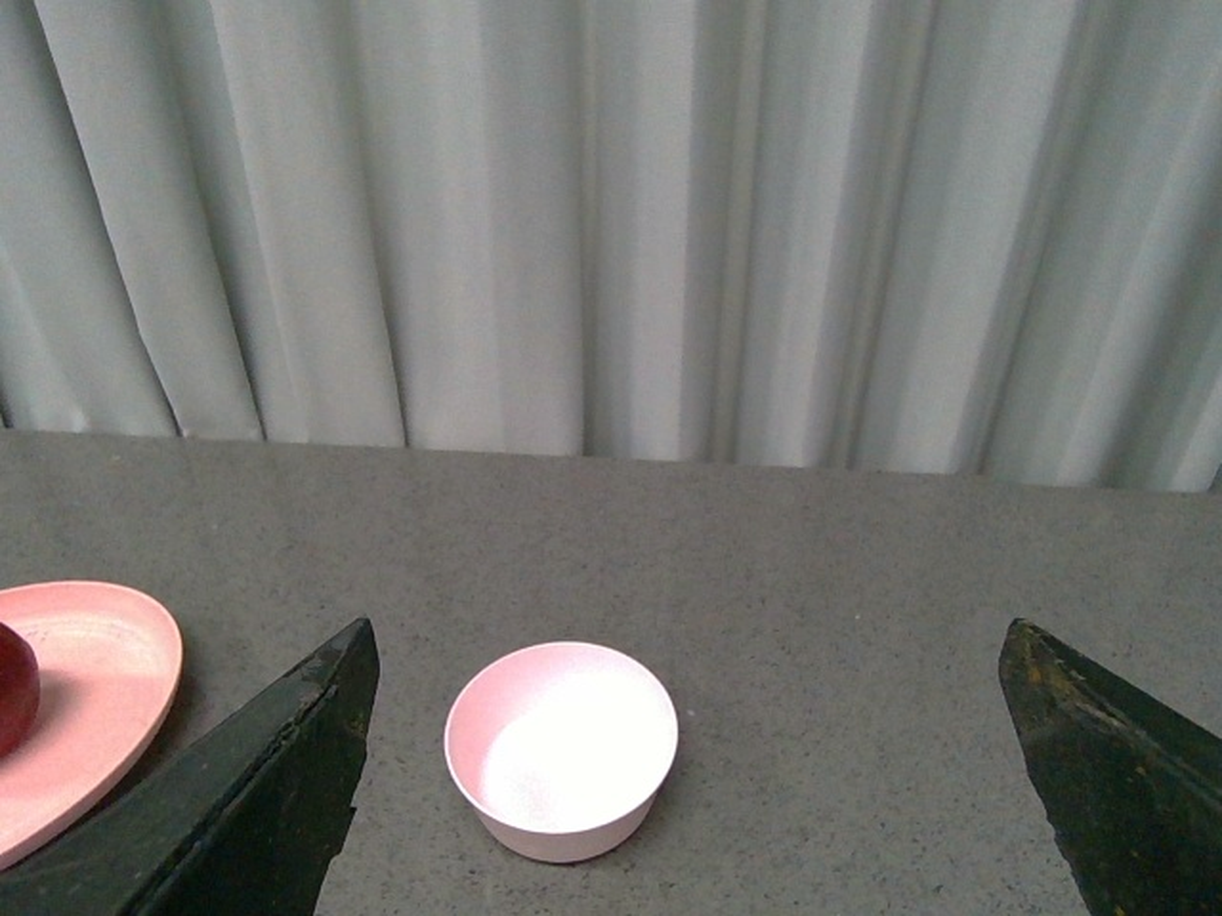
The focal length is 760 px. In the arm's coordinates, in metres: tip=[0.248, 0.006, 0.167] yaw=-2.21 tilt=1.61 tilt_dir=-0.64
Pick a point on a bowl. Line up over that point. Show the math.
Bowl: at (564, 750)
Where the gripper would land: below the image
Gap right in the image ≈ -0.042 m
Gap up in the image ≈ 0.232 m
Image right, in the arm's axes = (cos(yaw), sin(yaw)) = (cos(-2.21), sin(-2.21)) = (-0.597, -0.803)
Image up, in the arm's axes = (-sin(yaw), cos(yaw)) = (0.803, -0.597)
Move = gap right × image right + gap up × image up = -0.042 × (-0.597, -0.803) + 0.232 × (0.803, -0.597) = (0.211, -0.105) m
Target = tip + move = (0.248, 0.006) + (0.211, -0.105) = (0.459, -0.099) m
Distance to move = √(0.211² + (-0.105)²) = 0.236 m
Already lined up (within 0.02 m)? 0.236 ≥ 0.02, so no
